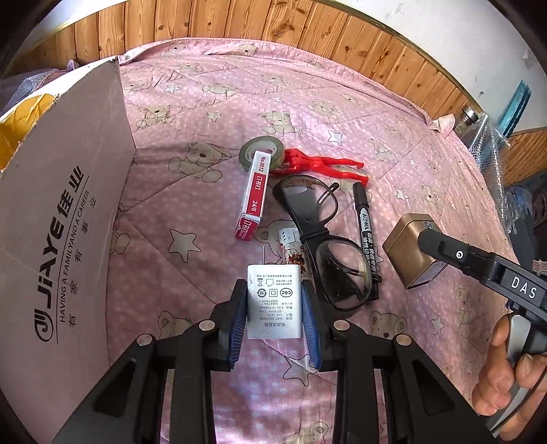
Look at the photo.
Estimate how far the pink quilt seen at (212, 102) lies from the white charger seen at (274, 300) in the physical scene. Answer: 29 centimeters
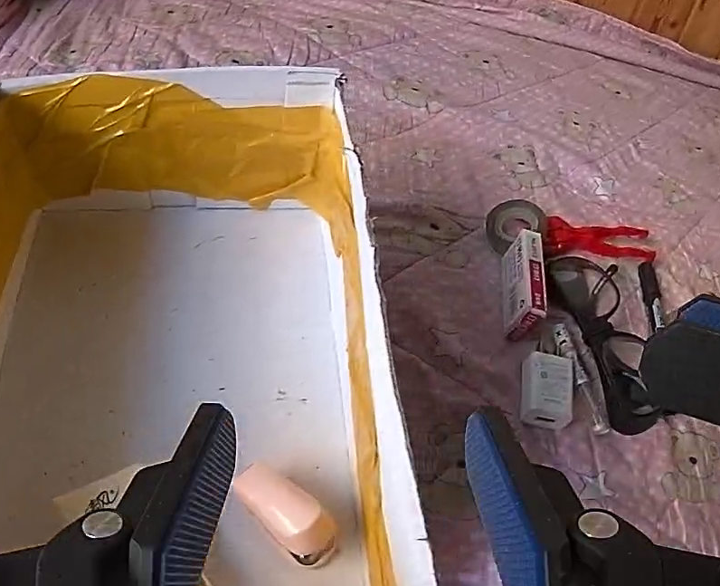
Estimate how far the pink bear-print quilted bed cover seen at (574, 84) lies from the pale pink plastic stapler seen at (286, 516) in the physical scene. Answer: 58 centimeters
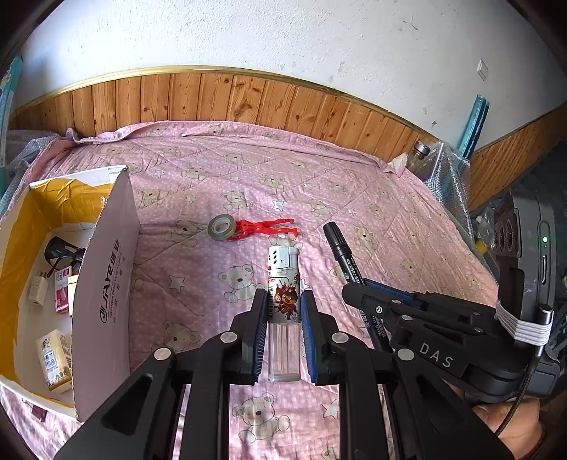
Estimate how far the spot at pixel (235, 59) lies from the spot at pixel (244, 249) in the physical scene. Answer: 53 centimeters
